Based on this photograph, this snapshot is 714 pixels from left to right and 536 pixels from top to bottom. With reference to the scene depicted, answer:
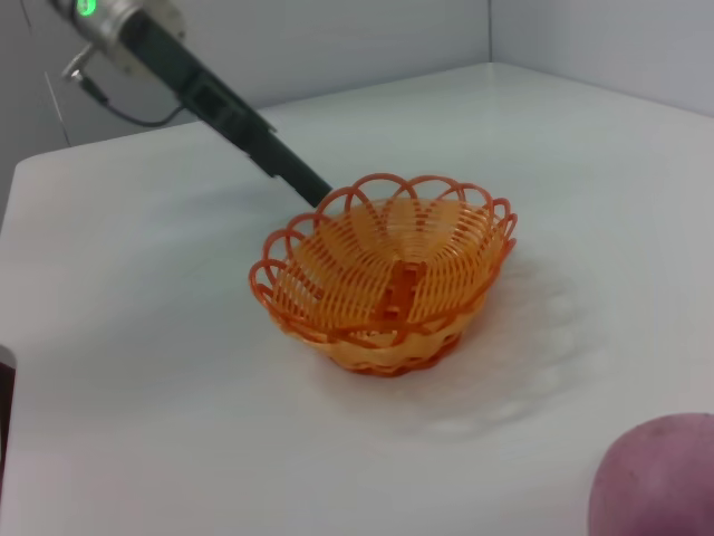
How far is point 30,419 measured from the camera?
31.7cm

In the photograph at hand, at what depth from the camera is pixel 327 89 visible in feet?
2.797

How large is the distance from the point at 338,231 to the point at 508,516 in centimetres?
19.1

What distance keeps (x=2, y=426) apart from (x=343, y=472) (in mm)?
172

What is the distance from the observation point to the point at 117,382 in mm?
336

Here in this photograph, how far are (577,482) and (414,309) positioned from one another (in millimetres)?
125

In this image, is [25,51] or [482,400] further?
[25,51]

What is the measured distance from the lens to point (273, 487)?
0.260 meters

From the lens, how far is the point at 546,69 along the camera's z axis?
2.628 ft

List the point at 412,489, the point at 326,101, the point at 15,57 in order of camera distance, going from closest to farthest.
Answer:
the point at 412,489 → the point at 326,101 → the point at 15,57

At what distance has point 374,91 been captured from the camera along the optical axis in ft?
2.748

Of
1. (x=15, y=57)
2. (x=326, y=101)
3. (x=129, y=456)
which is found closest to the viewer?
(x=129, y=456)

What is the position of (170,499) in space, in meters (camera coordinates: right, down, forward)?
(-0.074, 0.088, 0.261)

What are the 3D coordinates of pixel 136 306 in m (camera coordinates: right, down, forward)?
(-0.136, 0.022, 0.405)

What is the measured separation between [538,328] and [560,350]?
0.021 m

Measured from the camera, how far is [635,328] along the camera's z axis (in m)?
0.324

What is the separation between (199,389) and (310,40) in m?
0.601

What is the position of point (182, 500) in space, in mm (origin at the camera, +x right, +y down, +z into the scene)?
(-69, 88, 259)

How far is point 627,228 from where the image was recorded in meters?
0.419

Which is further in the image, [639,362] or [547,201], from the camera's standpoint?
[547,201]

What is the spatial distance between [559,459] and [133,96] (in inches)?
34.19

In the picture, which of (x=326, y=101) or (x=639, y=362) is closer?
(x=639, y=362)

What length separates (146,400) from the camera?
12.60 inches
